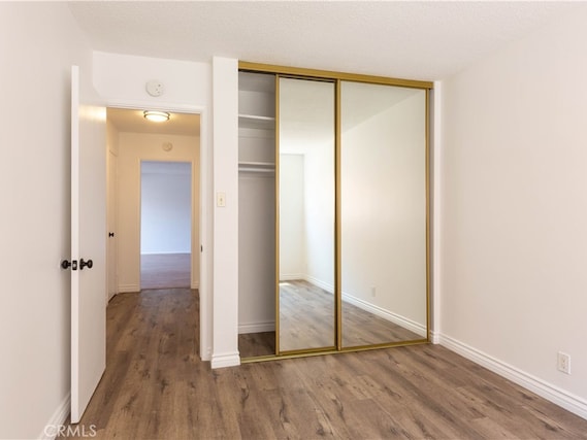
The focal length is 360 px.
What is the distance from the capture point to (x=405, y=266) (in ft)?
11.2

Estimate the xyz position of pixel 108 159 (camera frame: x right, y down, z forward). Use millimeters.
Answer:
(-2639, -869, 5176)

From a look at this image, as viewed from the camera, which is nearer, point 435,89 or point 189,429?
point 189,429

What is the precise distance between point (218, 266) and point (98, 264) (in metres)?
0.84

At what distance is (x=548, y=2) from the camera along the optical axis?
211cm

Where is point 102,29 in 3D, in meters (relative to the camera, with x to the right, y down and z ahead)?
(-1.28, -1.28, 2.43)

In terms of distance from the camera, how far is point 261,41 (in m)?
2.59

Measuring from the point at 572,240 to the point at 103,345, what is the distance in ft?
10.6

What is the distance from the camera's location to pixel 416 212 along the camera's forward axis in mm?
3413

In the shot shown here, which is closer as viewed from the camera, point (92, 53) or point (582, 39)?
point (582, 39)

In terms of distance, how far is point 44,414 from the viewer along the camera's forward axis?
1.81 m

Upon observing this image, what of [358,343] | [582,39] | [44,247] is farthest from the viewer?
[358,343]

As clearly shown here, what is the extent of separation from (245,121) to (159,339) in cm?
221

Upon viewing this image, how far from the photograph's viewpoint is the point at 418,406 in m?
2.23

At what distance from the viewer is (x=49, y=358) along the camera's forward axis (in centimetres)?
187

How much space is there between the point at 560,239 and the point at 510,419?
1.12m

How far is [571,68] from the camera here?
2.22 m

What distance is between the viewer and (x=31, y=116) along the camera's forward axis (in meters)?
1.67

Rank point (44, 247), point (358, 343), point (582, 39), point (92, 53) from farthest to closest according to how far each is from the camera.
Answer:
point (358, 343) > point (92, 53) > point (582, 39) > point (44, 247)

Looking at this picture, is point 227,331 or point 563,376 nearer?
point 563,376

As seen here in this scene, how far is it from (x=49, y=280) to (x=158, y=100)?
1.65m

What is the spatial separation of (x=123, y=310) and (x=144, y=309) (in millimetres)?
255

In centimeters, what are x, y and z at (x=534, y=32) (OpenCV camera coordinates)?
(160, -125, 243)
